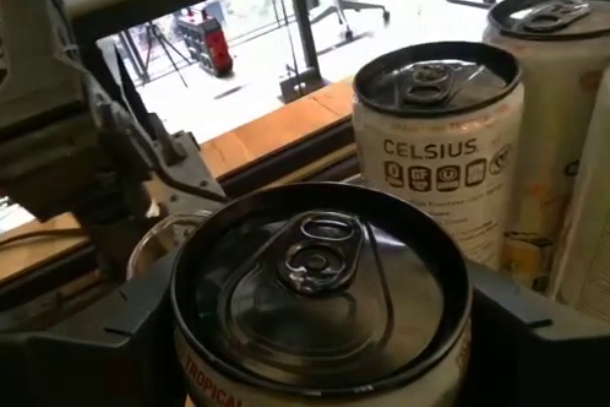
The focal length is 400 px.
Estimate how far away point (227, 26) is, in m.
3.03
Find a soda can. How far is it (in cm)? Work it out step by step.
Location: (322, 303)
Edges: (169, 294), (472, 294)
Size in the image = 472 − 169 = 303 px
Actual size ≈ 5.3 cm
Depth = focal length × actual size / size in the image = 400 × 5.3 / 303 = 7.0 cm
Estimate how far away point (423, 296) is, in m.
0.07
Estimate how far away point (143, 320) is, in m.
0.06
